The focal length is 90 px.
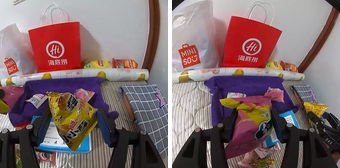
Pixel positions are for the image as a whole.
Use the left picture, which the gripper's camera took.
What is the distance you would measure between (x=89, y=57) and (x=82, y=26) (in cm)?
19.2

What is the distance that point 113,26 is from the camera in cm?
40.1

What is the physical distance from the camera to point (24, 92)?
31.7cm

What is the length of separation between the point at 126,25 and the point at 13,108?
0.69 metres

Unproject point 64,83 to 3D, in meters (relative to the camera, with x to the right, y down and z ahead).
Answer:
(-0.085, 0.000, 0.387)

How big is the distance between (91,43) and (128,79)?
27.9 centimetres

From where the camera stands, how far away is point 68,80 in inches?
15.25

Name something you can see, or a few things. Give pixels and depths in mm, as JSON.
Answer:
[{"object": "yellow snack bag", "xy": [72, 117], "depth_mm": 96}, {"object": "red Haidilao paper bag", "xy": [56, 49], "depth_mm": 357}, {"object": "purple towel", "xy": [64, 85], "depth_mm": 387}]

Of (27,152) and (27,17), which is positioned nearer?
(27,152)

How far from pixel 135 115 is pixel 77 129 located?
9.13 inches

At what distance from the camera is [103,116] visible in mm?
94

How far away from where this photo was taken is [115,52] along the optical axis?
0.50 metres

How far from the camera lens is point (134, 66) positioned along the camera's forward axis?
473 millimetres

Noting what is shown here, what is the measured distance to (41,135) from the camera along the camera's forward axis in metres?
0.07

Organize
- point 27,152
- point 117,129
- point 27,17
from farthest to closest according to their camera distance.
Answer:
point 27,17 → point 117,129 → point 27,152

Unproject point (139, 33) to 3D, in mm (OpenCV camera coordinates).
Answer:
(360, -319, 412)

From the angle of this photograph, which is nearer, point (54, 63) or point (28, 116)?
point (28, 116)

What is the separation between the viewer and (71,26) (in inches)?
11.90
